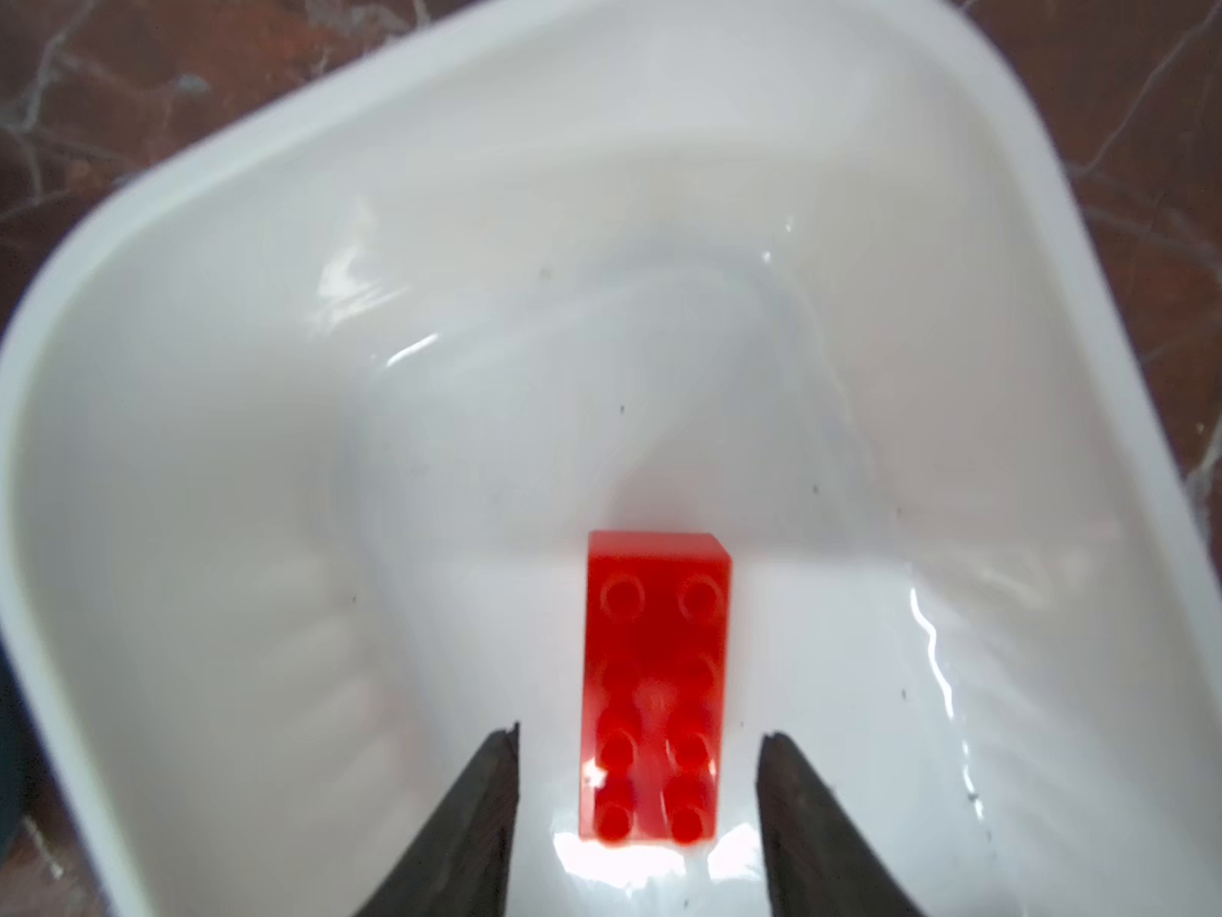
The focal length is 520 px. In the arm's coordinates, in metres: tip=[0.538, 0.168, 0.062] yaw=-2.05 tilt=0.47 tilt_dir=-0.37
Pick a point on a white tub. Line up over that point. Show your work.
White tub: at (155, 238)
Going straight down, the gripper lands at: (629, 704)
Offset right in the picture ≈ -0.068 m
Offset up in the picture ≈ 0.082 m
Picture right, in the arm's axes = (cos(yaw), sin(yaw)) = (cos(-2.05), sin(-2.05)) = (-0.461, -0.887)
Picture up, in the arm's axes = (-sin(yaw), cos(yaw)) = (0.887, -0.461)
Move = offset right · picture right + offset up · picture up = -0.068 · (-0.461, -0.887) + 0.082 · (0.887, -0.461) = (0.104, 0.023) m
Goal = tip + move = (0.538, 0.168) + (0.104, 0.023) = (0.642, 0.191) m
Length of the move = √(0.104² + 0.023²) = 0.107 m
Lined up before the move (within 0.02 m)? 0.107 ≥ 0.02, so no
